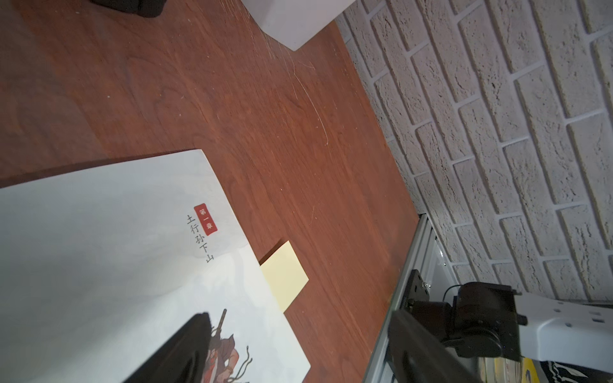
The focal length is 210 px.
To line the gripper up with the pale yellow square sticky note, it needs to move 1.8 cm left.
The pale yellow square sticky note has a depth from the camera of 22.7 cm.
